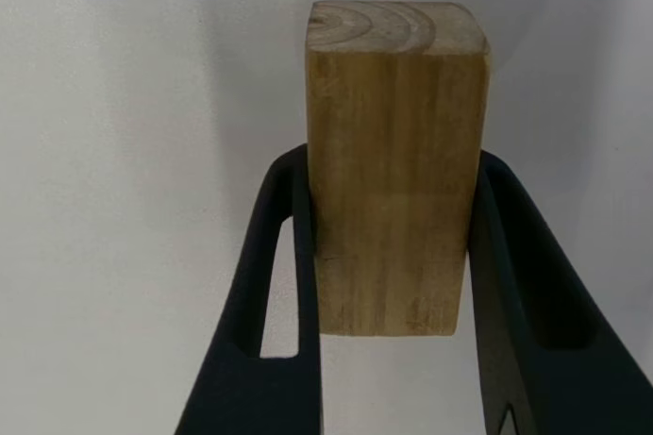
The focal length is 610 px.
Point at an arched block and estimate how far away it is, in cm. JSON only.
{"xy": [394, 165], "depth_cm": 10.2}
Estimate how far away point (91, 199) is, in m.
0.149
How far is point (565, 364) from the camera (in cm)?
7.5
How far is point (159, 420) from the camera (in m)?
0.187
